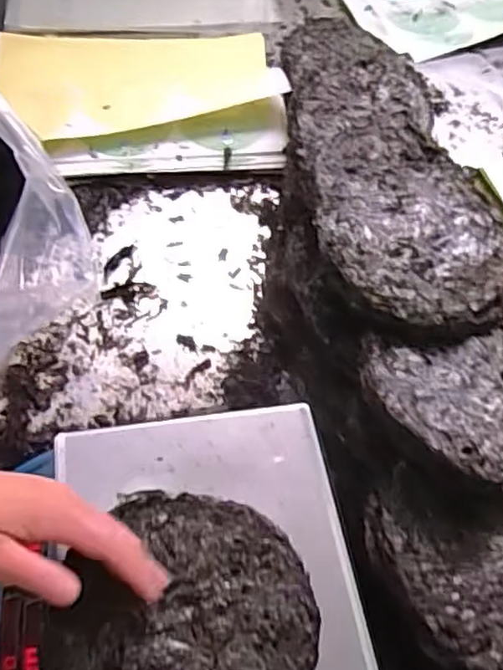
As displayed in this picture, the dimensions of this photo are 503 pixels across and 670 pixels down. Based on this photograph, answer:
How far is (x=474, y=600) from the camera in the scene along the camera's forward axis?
52.6 centimetres

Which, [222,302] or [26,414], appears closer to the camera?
[26,414]

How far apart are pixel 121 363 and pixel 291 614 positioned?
40.1 cm

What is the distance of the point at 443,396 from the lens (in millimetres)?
570

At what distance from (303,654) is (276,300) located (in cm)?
44.3

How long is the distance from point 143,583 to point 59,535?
6.5cm

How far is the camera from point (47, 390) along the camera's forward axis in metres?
0.775

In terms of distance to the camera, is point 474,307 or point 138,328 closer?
point 474,307

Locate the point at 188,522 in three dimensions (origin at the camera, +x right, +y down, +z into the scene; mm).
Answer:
(-52, 143, 519)

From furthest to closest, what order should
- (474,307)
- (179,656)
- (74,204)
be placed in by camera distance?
(74,204) → (474,307) → (179,656)

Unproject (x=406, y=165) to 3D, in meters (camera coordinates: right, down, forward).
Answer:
(0.162, -0.185, 0.681)

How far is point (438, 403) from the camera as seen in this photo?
1.849 feet

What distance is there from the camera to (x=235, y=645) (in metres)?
0.482

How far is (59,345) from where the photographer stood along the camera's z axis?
2.642 feet

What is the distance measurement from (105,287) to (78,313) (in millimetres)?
51

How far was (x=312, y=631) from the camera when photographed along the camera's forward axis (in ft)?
1.610

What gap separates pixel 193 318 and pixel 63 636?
44.5 centimetres

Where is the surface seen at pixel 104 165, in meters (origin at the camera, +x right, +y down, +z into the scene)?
(-0.227, -0.262, 0.938)

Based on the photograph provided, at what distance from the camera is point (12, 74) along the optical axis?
1.013m

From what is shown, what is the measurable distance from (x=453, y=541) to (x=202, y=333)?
15.75 inches

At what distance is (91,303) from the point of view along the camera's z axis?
2.737ft

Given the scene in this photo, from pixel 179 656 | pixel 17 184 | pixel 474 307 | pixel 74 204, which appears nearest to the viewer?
pixel 179 656
